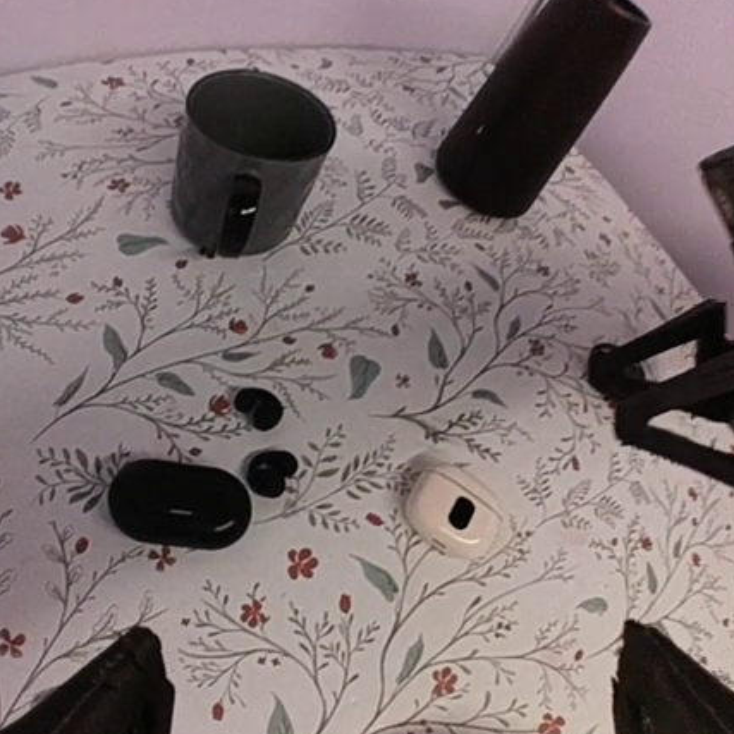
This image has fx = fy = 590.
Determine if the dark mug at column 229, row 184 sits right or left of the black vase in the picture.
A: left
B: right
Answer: A: left
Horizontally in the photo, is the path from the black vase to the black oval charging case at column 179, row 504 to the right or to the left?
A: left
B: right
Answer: A: left
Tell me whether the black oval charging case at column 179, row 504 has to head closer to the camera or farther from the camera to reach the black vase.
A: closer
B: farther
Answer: B: farther
